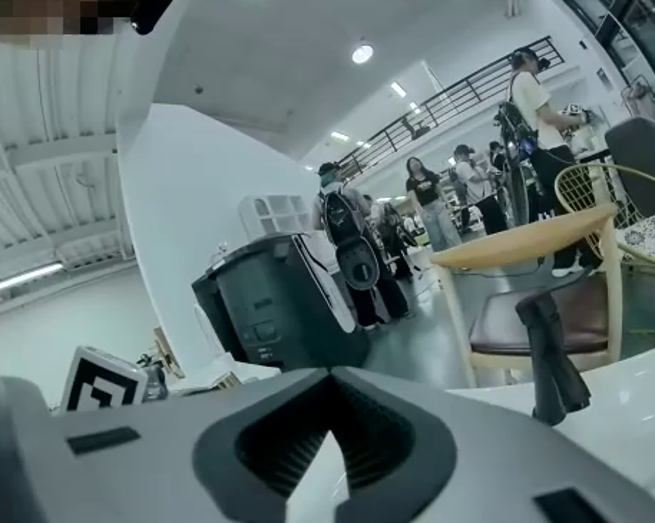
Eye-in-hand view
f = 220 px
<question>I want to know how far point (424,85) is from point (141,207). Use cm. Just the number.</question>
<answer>742.0</answer>
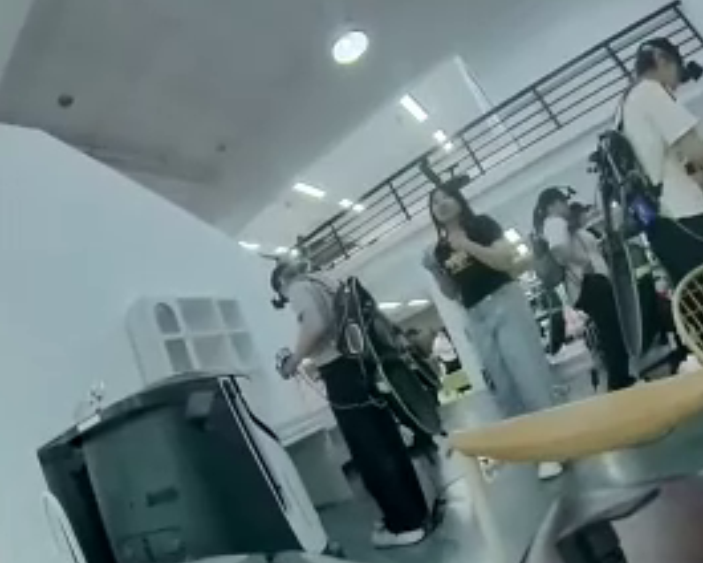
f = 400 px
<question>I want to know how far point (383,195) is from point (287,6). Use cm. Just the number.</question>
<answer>330.3</answer>
